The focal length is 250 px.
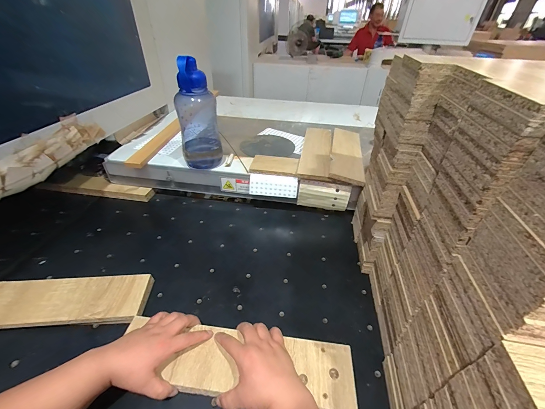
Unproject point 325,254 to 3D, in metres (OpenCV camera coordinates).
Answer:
(0.129, 0.121, 0.605)

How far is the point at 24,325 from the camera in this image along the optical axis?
43.7 cm

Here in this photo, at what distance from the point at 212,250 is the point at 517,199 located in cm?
54.7

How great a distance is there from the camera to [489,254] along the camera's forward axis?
0.23 meters

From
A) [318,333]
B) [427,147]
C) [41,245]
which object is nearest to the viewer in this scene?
[427,147]

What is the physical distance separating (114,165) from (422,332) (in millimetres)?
847

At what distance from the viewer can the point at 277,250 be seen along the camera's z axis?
616 millimetres

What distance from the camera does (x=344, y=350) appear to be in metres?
0.41

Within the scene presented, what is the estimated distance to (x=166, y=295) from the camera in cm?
50.9

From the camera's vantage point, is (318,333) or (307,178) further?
(307,178)

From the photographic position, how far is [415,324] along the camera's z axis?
1.108 feet

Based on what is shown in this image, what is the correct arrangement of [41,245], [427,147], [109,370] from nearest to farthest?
[109,370] → [427,147] → [41,245]

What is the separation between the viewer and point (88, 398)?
32.1cm

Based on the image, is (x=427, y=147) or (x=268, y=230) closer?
(x=427, y=147)

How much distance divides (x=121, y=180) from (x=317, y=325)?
0.72 m

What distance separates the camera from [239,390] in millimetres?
339

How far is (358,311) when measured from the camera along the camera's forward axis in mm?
491

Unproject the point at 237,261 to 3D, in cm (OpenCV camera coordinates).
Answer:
(-8.3, 13.4, 58.4)

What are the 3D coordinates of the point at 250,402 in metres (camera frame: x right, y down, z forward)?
(-0.029, 0.261, 0.327)

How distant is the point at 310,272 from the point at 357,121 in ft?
2.39

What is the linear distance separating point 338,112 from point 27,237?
1.14 meters

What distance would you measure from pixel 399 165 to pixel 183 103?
1.731 feet
